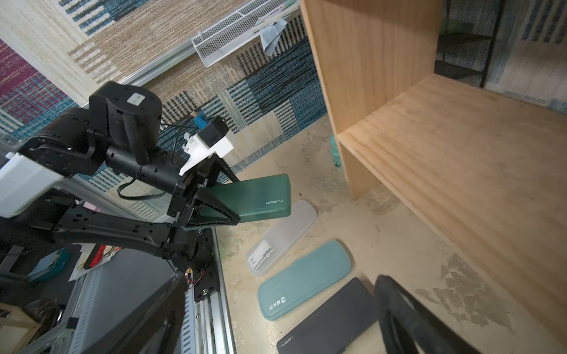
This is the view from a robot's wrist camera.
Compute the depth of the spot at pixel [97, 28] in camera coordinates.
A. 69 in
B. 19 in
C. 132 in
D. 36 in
B

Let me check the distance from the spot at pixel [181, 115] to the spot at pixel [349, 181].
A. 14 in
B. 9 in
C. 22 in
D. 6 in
C

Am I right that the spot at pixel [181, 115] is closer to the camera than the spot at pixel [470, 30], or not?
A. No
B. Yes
A

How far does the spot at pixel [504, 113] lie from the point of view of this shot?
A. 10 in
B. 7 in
A

